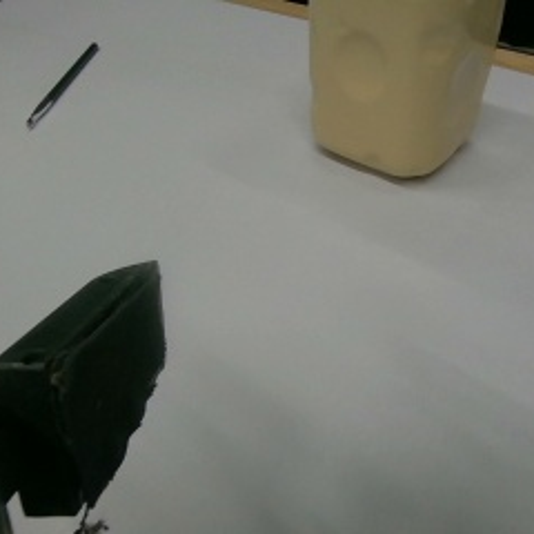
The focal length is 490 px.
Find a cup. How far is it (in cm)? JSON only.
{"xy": [406, 76], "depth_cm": 22.7}
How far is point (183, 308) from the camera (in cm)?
20.9
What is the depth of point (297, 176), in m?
0.280
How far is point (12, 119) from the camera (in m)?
0.335
